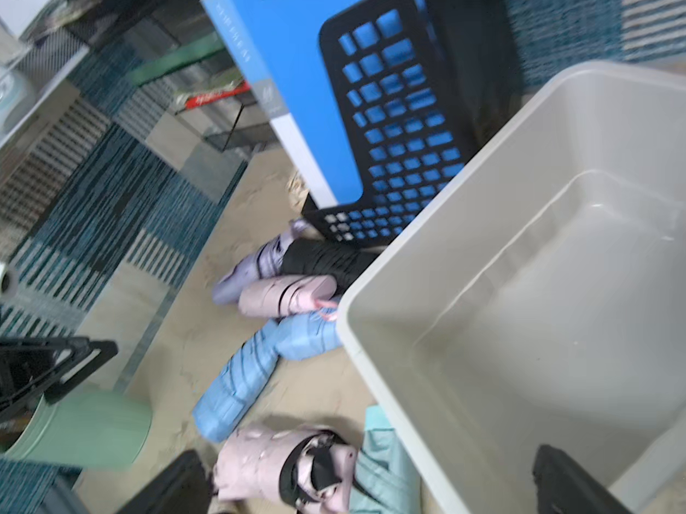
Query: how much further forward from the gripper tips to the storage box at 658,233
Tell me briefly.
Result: Looks like 262 millimetres.
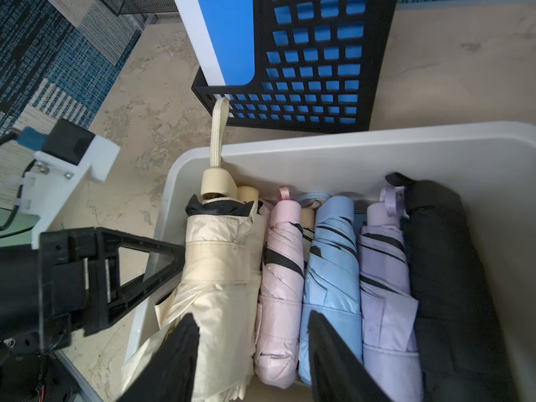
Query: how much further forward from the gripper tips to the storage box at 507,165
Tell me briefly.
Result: Looks like 84 millimetres.
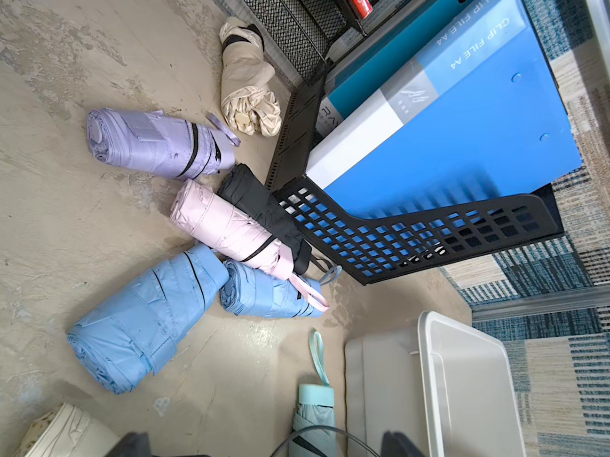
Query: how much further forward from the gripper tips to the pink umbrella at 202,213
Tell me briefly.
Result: Looks like 257 millimetres.
